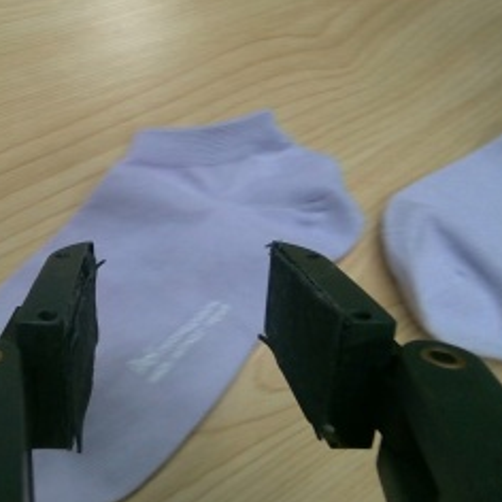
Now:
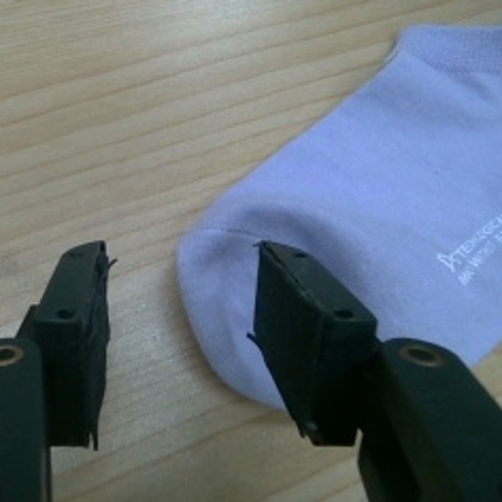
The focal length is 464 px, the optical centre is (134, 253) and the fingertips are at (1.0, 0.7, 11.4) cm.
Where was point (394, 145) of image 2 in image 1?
[120, 248]
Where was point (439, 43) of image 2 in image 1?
[160, 144]
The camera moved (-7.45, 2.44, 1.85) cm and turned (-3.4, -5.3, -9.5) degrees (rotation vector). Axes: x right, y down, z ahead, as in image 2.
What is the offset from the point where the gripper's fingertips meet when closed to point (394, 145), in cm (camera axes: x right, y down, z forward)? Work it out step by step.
In image 1: (120, 248)
Lens distortion: small
Without the rotation = (120, 248) rotated by (3.4, 5.3, 9.5) degrees = (166, 222)
Shift in x = 166 - 394 = -228 px
Pixels from centre = 166 - 134 = 32 px
Depth = (focal length × move right - pixels from centre × move ahead) / shift = (464 × (-7.45) - 32 × 1.85) / (-228) = (-3456.8 - 59.2) / (-228) = -3516 / (-228) = 15.4 cm
Right of the camera = (x - centre x) × depth / focal length = (394 - 134) × 15.4 / 464 = 8.6 cm
Down from the camera = (y - centre y) × depth / focal length = (145 - 253) × 15.4 / 464 = -3.6 cm
From the fingertips = (right, down, depth) - fingertips = (8.6, -3.6, 15.4) - (1.0, 0.7, 11.4) = (7.6, -4.3, 4.0) cm
Is that point where the fingertips would close? no
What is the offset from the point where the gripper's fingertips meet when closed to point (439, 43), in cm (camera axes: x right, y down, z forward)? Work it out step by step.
In image 1: (160, 144)
Lens distortion: small
Without the rotation = (160, 144) rotated by (3.4, 5.3, 9.5) degrees = (225, 123)
Shift in x = 225 - 439 = -214 px
Pixels from centre = 225 - 134 = 91 px
Depth = (focal length × move right - pixels from centre × move ahead) / shift = (464 × (-7.45) - 91 × 1.85) / (-214) = (-3456.8 - 168.35) / (-214) = -3625.15 / (-214) = 16.9 cm
Right of the camera ≈ 11.2 cm
Down from the camera ≈ -7.8 cm
From the fingertips = (right, down, depth) - fingertips = (11.2, -7.8, 16.9) - (1.0, 0.7, 11.4) = (10.2, -8.5, 5.5) cm
Is that point where the fingertips would close? no
